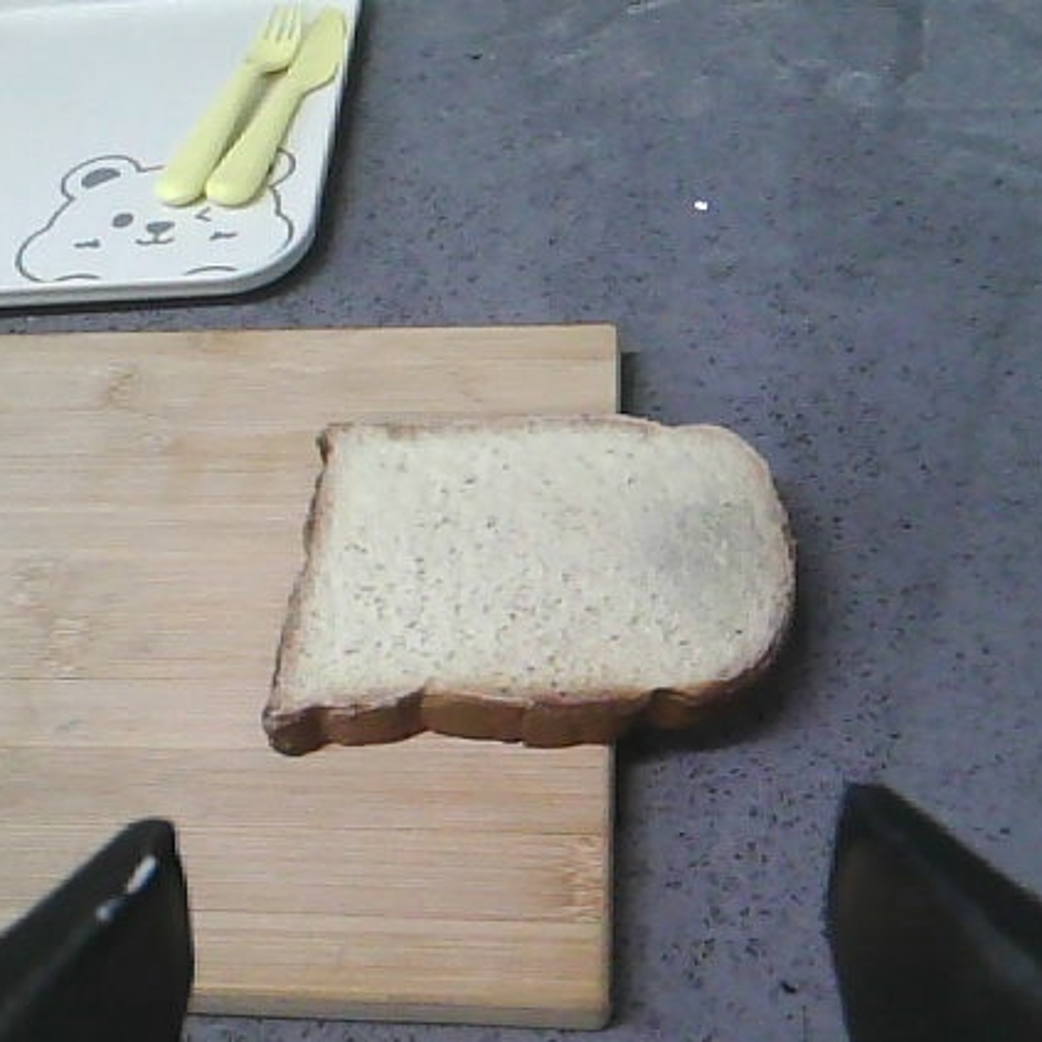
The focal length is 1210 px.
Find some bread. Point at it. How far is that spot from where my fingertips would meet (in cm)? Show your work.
Where the fingertips would meet: at (526, 895), depth ≈ 11.7 cm
Bread: at (528, 580), depth ≈ 32.9 cm
Forward = object depth − fingertip depth = 32.9 − 11.7 = 21.2 cm
Right of the fingertips ≈ 0.6 cm
Down from the fingertips ≈ -2.7 cm
Total distance = √(forward² + right² + down²) = √(21.2² + 0.6² + (-2.7)²) = 21.4 cm
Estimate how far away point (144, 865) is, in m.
0.101
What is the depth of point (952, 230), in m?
0.465
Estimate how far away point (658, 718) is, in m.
0.311
